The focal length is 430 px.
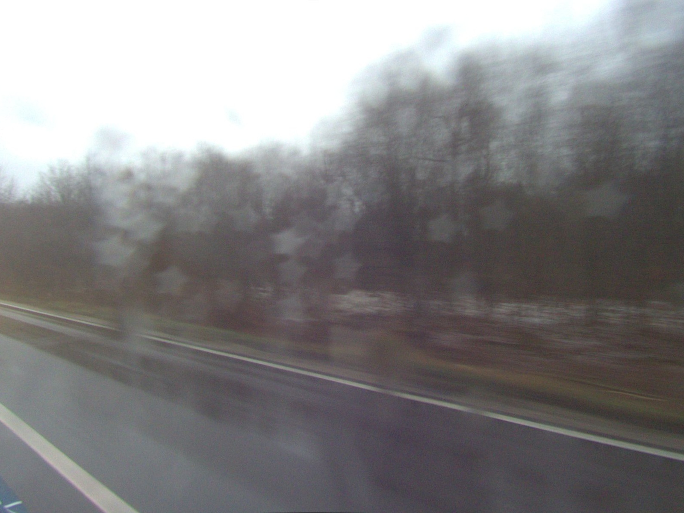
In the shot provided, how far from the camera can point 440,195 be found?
1294 cm

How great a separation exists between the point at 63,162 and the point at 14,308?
113 feet

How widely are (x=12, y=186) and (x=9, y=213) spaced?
19.5 ft

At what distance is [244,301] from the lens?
1912 centimetres

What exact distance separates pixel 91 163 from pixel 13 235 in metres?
24.9

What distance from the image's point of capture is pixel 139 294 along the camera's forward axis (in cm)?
2059

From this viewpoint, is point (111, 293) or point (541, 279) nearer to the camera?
point (541, 279)

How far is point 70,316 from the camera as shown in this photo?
42.3 feet

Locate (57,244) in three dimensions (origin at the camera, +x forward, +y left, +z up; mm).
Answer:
(28032, 19394, 816)

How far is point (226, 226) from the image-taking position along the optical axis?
2296 centimetres

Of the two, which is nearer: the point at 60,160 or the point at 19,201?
the point at 60,160

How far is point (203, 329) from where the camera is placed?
17296 millimetres

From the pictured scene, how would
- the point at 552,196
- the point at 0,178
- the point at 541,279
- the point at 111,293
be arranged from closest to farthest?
1. the point at 541,279
2. the point at 552,196
3. the point at 111,293
4. the point at 0,178

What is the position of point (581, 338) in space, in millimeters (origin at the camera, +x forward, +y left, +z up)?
(17176, -9283, -3084)

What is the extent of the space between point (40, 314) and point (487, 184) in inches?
618

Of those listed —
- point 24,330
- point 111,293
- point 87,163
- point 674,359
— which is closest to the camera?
point 24,330

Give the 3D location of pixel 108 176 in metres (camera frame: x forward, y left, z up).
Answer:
(31.77, 17.96, 5.95)

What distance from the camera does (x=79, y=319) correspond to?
12.2 metres

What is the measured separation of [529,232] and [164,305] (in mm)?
15663

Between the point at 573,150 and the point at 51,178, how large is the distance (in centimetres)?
4660

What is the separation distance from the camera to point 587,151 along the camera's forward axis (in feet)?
35.7

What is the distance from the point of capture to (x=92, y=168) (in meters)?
33.7

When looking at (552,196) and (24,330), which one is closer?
(24,330)
